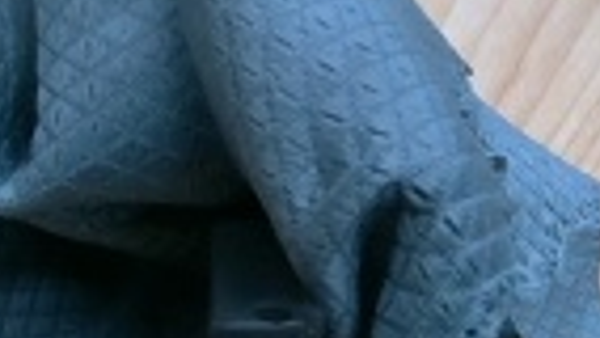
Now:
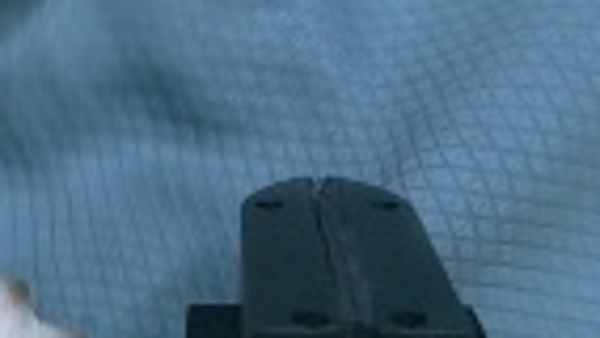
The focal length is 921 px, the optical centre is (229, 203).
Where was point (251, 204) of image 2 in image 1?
moved
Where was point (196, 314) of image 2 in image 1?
on the gripper
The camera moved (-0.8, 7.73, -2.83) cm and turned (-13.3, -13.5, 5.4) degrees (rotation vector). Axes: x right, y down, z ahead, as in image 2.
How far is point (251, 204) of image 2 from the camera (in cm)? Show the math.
Match in image 1: it moved, so can't triangulate
Estimated depth ≈ 10.4 cm
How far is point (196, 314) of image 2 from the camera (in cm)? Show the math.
Match in image 1: it moves with the camera, so can't triangulate
Estimated depth ≈ 9.5 cm
